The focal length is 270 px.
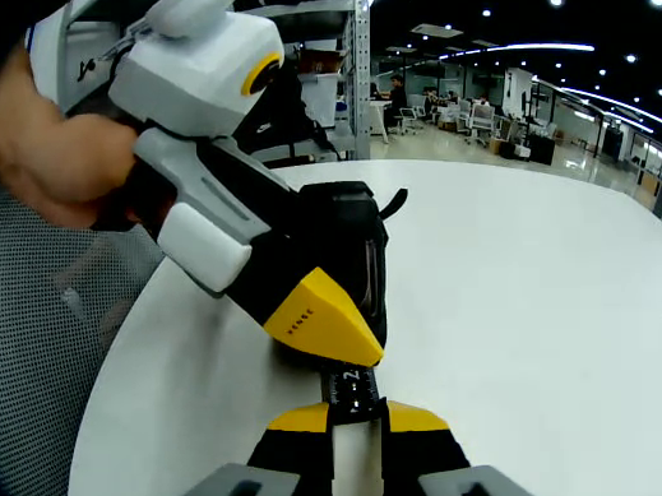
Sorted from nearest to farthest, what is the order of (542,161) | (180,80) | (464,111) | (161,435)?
1. (180,80)
2. (161,435)
3. (542,161)
4. (464,111)

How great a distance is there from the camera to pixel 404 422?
0.260 feet

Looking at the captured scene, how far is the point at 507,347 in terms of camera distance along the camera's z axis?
13.9 centimetres

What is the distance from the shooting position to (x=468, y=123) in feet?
13.343

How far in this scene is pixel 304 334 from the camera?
0.103 meters

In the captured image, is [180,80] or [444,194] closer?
[180,80]

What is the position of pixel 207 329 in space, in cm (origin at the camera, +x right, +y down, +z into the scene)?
(-9.1, 5.6, 17.5)

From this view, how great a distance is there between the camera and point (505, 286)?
0.186 m

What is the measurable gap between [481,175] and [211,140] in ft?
1.514

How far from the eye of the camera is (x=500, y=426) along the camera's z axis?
0.318ft

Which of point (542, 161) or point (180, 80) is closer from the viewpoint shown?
point (180, 80)

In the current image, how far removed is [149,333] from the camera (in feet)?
0.568

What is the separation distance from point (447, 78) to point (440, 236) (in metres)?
6.458

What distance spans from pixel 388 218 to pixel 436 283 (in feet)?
0.375

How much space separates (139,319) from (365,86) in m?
0.908

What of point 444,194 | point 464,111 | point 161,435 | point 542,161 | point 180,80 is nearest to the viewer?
point 180,80

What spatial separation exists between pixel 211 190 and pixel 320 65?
118.2 centimetres

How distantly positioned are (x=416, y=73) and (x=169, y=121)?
253.23 inches

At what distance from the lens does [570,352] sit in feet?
0.398

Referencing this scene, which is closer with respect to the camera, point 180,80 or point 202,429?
point 180,80

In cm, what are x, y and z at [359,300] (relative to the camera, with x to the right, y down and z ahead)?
(1.3, 2.4, 12.3)

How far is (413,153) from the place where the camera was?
3.409m

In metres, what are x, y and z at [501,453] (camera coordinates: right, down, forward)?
(0.083, 0.100, 0.084)
